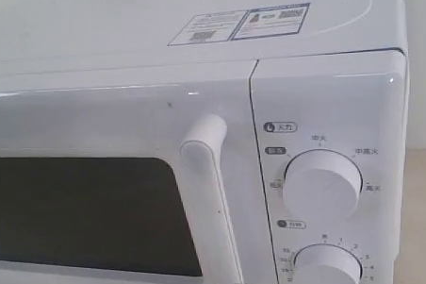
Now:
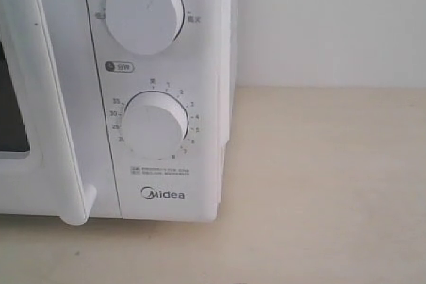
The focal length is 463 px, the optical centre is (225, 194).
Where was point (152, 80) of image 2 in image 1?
[324, 236]
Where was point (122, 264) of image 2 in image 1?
out of view
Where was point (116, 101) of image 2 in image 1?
[286, 250]
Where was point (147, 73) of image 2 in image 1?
[319, 230]
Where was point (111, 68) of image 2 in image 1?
[283, 225]
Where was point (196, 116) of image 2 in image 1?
[371, 267]
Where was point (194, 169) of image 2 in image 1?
out of view
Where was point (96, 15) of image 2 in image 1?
[271, 185]
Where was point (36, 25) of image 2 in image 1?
[219, 215]
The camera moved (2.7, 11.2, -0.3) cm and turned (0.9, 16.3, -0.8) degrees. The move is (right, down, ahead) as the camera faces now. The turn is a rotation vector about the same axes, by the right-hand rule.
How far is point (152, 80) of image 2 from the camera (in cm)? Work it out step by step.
In image 1: (324, 236)
Lens distortion: small
Corrected for the turn = (324, 236) rotated by (-0.9, -16.3, 0.8) degrees = (190, 243)
Shift in y = 243 - 80 = 163 px
Pixels from centre = 243 - 194 = 49 px
Depth = (focal length * move down - pixels from centre * move ahead) / shift = (463 * 11.2 - 49 * (-0.3)) / 163 = (5185.6 - (-14.7)) / 163 = 5200.3 / 163 = 31.9 cm
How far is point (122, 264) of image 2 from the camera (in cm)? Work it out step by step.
In image 1: out of view, so can't triangulate
Estimated depth ≈ 38.1 cm
